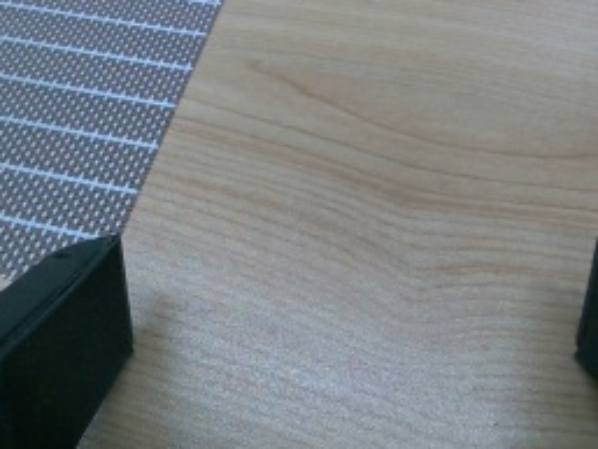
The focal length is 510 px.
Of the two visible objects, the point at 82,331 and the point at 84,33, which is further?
the point at 84,33

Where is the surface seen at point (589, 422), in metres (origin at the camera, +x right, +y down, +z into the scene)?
(0.054, 0.036, 0.091)

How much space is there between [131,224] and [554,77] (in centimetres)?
11.2

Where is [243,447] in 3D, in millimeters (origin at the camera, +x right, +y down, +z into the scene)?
(-10, 40, 91)

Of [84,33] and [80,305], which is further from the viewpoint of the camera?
[84,33]

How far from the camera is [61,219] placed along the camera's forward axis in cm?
11.2

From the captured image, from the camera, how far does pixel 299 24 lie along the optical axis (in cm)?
14.0

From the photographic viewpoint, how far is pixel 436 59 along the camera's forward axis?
0.436 feet

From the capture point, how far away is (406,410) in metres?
0.093

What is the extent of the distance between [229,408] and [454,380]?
43mm

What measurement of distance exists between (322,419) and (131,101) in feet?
0.291

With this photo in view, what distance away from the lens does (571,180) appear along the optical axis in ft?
0.378

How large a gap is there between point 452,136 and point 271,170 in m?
0.045

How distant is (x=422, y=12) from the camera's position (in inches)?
5.56

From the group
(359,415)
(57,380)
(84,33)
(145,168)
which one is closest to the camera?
(57,380)

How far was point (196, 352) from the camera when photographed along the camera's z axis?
9.9 cm

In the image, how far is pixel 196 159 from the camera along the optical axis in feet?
0.392

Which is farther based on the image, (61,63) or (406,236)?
(61,63)

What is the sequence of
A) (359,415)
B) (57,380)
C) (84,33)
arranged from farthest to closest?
(84,33) → (359,415) → (57,380)

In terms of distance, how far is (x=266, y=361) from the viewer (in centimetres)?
9.8

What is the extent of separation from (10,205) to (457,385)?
0.103 meters

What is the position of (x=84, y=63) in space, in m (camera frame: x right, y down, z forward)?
(-0.056, -0.042, 0.134)

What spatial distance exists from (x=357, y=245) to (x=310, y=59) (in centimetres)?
5.5
